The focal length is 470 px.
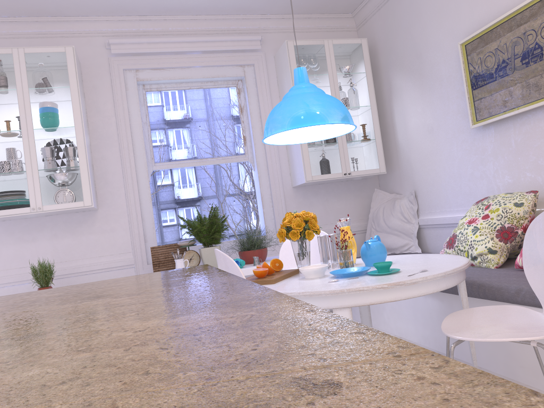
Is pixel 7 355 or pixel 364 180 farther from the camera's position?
pixel 364 180

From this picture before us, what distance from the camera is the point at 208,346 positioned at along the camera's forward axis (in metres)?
0.37

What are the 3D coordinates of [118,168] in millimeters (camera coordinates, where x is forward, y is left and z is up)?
(4185, 1366, 319)

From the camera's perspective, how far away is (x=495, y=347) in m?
2.41

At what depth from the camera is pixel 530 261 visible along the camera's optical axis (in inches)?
73.9

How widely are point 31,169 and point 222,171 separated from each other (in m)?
4.34

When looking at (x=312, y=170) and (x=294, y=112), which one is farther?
(x=312, y=170)

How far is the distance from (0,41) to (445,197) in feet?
13.0

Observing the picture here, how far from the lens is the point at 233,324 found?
438mm

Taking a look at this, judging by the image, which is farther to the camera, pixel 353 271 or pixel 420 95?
pixel 420 95

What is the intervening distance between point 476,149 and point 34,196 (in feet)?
11.0

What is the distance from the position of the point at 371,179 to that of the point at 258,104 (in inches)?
54.4

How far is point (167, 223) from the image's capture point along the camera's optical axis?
7532 millimetres

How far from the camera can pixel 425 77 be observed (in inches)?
154

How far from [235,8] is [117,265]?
256 centimetres

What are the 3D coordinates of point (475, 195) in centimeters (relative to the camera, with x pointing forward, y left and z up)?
(351, -151, 7)

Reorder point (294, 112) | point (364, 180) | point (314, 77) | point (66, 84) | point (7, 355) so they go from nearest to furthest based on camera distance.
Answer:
point (7, 355) < point (294, 112) < point (66, 84) < point (314, 77) < point (364, 180)

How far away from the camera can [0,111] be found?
3.60 metres

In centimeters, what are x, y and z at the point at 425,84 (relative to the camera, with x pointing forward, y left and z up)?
(392, -128, 100)

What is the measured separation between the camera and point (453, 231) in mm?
3100

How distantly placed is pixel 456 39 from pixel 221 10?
6.94 ft

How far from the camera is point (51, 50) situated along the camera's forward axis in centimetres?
373

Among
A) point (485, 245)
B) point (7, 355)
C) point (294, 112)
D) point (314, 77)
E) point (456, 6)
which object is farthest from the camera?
point (314, 77)
